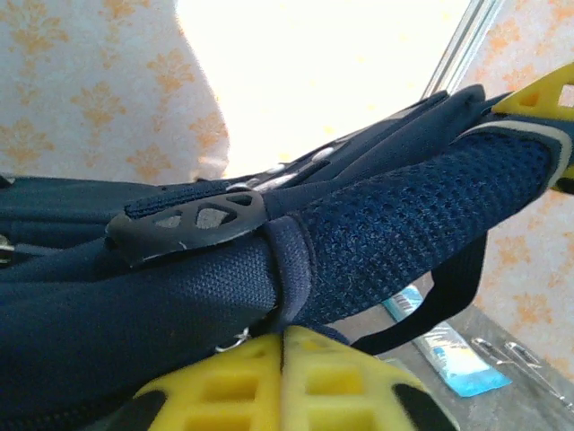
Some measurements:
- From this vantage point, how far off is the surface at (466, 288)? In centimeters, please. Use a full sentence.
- The surface at (466, 288) lies at roughly 18.1 cm from the camera.
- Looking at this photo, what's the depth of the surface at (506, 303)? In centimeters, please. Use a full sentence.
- The distance from the camera to the surface at (506, 303) is 58.5 cm.
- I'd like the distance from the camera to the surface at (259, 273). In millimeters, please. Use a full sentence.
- From where the picture was taken, the surface at (259, 273) is about 76 mm away.
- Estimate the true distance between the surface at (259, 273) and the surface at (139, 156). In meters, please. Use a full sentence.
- Between the surface at (259, 273) and the surface at (139, 156), the distance is 0.448 m.
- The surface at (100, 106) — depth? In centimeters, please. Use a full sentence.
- The surface at (100, 106) appears at a camera distance of 41.7 cm.
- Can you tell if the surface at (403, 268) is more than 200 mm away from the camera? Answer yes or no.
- No
